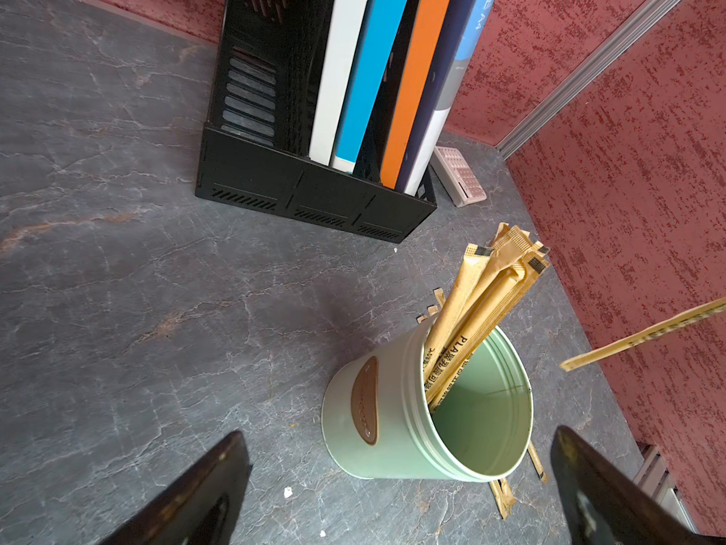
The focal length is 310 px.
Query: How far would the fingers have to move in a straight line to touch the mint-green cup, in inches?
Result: 7.4 inches
